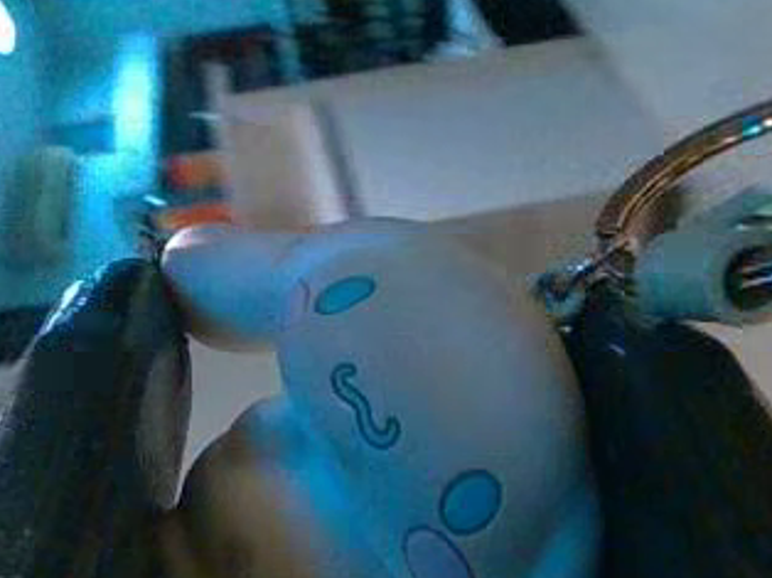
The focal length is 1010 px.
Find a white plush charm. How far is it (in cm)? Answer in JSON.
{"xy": [404, 500], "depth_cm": 7.4}
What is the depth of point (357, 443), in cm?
7.7
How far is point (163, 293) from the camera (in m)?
0.09
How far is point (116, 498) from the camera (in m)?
0.07
